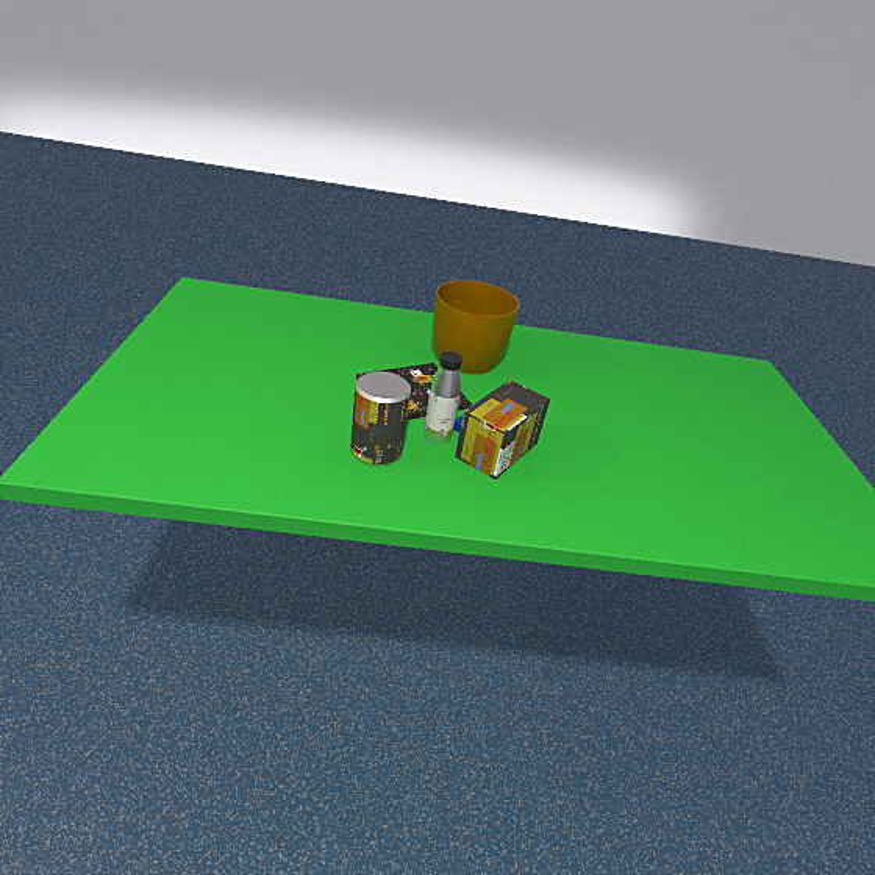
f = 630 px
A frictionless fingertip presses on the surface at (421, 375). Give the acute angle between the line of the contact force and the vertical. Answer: around 0°
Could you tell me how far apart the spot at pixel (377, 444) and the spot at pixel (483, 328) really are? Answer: around 31.0 cm
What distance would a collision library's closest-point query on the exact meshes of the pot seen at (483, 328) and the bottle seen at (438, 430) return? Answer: around 15.9 cm
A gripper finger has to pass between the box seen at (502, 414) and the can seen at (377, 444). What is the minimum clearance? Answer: around 7.5 cm
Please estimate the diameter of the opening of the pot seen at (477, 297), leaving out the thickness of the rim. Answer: around 13.9 cm
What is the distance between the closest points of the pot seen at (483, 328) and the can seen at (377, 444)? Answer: around 22.2 cm
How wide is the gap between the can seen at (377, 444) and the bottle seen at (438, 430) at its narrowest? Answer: around 4.4 cm
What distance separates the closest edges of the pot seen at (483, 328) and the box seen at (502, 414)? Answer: around 13.1 cm
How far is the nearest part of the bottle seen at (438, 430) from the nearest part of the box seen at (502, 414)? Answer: around 2.8 cm
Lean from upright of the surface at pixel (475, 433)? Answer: around 0°
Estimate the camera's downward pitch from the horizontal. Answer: around 36°
